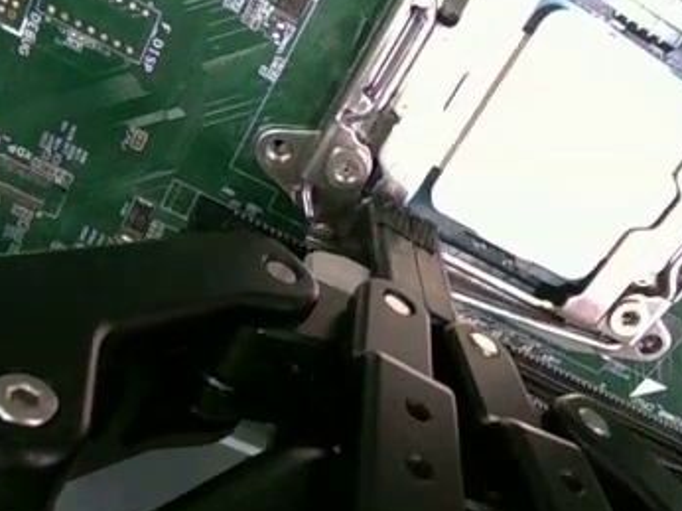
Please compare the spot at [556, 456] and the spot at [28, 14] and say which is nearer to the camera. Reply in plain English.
Going with the spot at [556, 456].
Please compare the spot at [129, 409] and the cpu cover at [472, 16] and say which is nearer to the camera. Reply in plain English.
Going with the spot at [129, 409].
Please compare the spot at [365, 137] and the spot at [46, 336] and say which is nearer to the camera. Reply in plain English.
Going with the spot at [46, 336].
